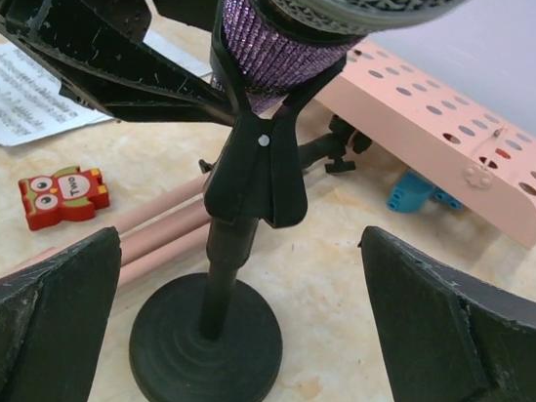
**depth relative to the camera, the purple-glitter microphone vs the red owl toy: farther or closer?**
closer

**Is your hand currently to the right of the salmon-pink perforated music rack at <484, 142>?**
no

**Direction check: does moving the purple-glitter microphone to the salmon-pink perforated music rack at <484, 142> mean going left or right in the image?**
right

